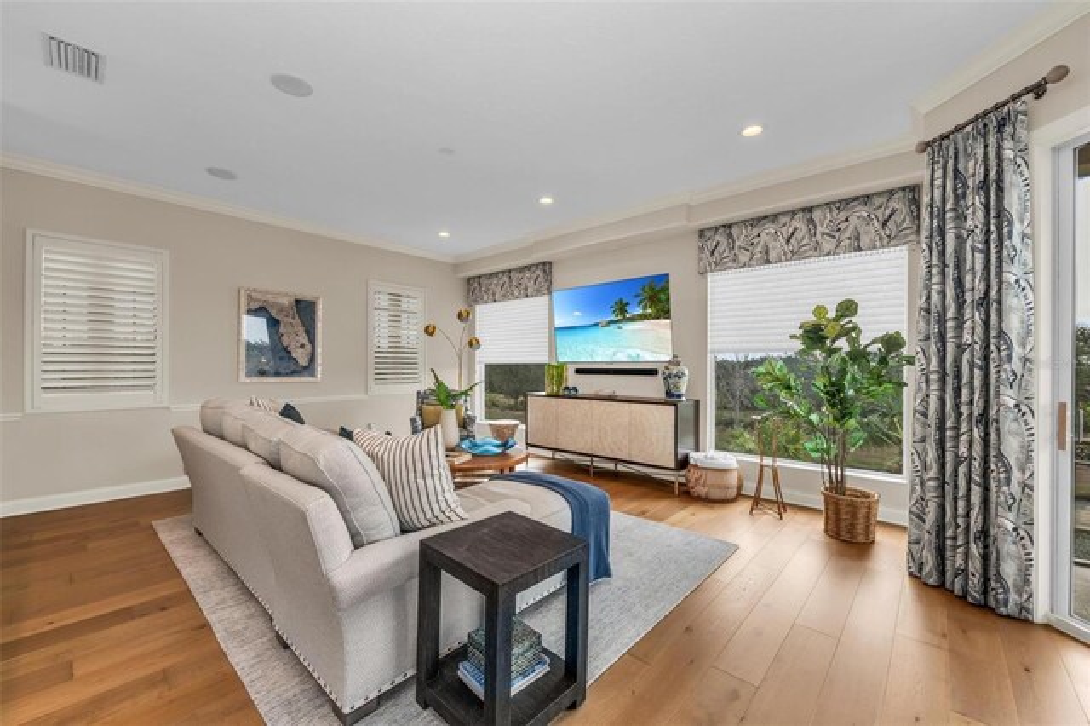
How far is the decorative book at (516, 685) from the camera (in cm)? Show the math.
Opposite edges: (456, 673), (549, 669)
Real size ≈ 31.8 cm
Apparent size = √((549 − 456)² + (673 − 669)²) = 93 px
Focal length ≈ 440 px
Depth = focal length × real size / apparent size = 440 × 31.8 / 93 = 150.5 cm
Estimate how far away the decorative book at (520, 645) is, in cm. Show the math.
Opposite edges: (466, 647), (543, 647)
Real size ≈ 26.9 cm
Apparent size = 543 − 466 = 77 px
Depth = focal length × real size / apparent size = 440 × 26.9 / 77 = 153.7 cm
